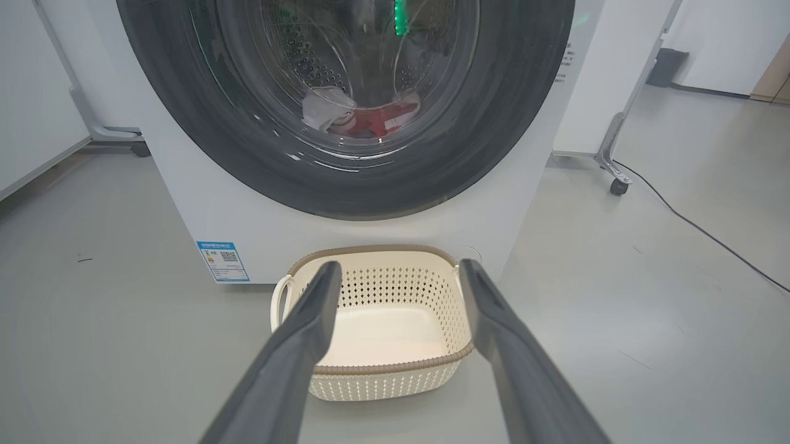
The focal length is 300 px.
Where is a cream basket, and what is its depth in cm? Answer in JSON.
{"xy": [402, 337], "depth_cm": 51.4}
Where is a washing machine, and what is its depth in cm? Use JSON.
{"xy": [349, 118], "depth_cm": 44.9}
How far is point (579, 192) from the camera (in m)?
0.97
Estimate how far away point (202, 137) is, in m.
0.36
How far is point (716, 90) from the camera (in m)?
2.31
